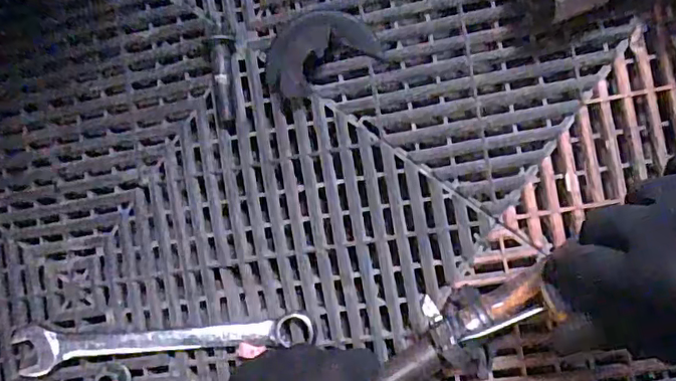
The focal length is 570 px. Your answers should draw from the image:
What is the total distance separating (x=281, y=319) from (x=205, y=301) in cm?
5.4

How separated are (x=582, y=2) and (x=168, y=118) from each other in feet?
0.87

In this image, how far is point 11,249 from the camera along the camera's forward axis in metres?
0.40

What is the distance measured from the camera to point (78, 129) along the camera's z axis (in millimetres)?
397

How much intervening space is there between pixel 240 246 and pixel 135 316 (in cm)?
8.7

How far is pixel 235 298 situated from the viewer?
1.233 ft

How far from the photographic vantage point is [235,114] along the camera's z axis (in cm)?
37.3

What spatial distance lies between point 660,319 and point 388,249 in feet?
0.52

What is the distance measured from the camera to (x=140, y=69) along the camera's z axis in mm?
394

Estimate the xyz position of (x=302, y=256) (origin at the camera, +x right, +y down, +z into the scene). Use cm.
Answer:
(-2.3, 4.3, 36.8)

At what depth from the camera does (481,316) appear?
0.32 m

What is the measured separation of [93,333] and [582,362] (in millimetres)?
316

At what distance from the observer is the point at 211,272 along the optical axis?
0.38 m

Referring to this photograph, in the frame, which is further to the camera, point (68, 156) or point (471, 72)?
point (68, 156)

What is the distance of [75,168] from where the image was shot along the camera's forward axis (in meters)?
0.39

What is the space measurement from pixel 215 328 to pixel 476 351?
0.17 metres

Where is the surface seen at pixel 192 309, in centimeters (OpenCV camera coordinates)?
(-9.6, 7.9, 37.8)

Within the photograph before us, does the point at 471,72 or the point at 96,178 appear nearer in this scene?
the point at 471,72

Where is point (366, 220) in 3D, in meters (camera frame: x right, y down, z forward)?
(0.018, 0.019, 0.363)

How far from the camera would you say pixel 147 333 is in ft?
1.24
